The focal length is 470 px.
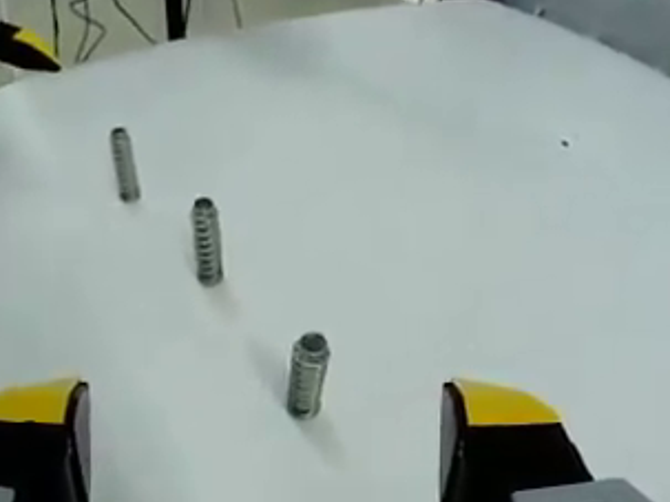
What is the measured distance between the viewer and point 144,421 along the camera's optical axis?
209 mm

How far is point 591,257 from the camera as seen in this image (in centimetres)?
33.3

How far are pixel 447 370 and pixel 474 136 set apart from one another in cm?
28.9

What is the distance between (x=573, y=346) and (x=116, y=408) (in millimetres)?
268

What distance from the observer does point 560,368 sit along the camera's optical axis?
0.257m

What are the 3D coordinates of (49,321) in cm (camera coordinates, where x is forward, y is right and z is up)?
(24.1, -16.7, -4.8)

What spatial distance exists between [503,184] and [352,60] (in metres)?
0.306

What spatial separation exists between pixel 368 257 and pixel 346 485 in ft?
0.511

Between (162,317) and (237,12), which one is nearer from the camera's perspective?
(162,317)

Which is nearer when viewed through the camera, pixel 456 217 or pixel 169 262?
pixel 169 262

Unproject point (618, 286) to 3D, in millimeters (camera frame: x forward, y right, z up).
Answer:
(312, 218, -34)

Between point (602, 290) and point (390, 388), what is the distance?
0.186 m

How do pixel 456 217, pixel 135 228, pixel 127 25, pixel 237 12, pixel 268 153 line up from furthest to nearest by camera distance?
pixel 237 12 > pixel 127 25 > pixel 268 153 > pixel 456 217 > pixel 135 228

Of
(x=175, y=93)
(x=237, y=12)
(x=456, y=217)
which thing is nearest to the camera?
(x=456, y=217)

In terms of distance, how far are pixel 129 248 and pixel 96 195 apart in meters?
0.074

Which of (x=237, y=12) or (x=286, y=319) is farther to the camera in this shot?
(x=237, y=12)

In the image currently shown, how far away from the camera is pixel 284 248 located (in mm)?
314

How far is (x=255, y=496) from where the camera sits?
19.0cm

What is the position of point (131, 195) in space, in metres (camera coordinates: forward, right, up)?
(0.329, -0.153, 0.040)

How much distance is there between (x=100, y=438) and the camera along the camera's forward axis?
0.196 m

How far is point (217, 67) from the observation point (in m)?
0.543

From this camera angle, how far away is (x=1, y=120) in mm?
411

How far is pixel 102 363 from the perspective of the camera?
0.749 feet
